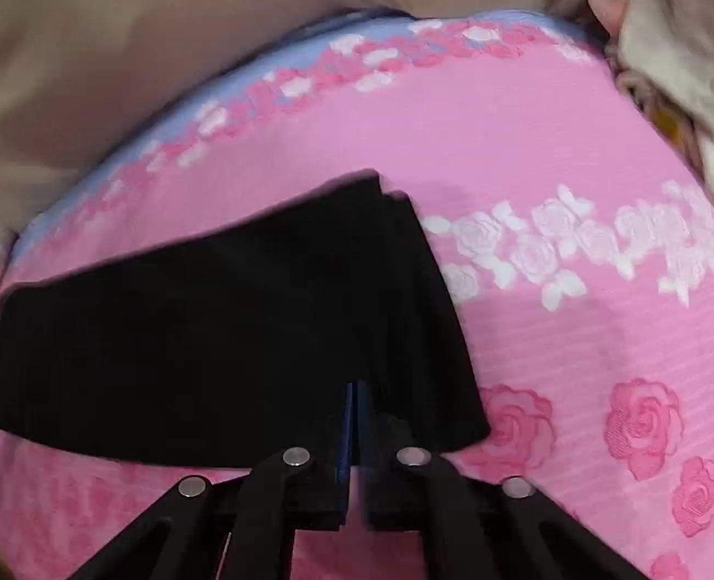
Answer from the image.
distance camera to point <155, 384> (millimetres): 178
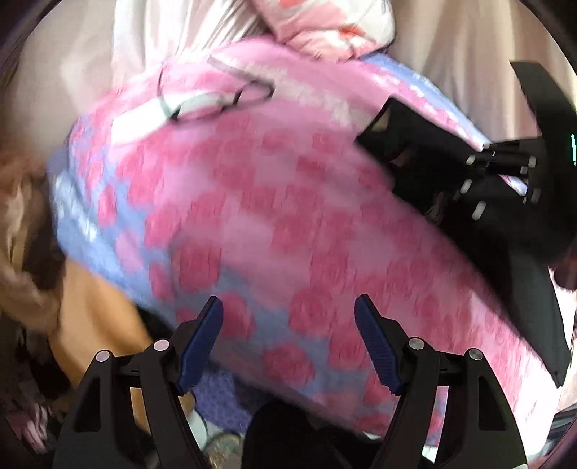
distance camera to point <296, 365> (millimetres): 131
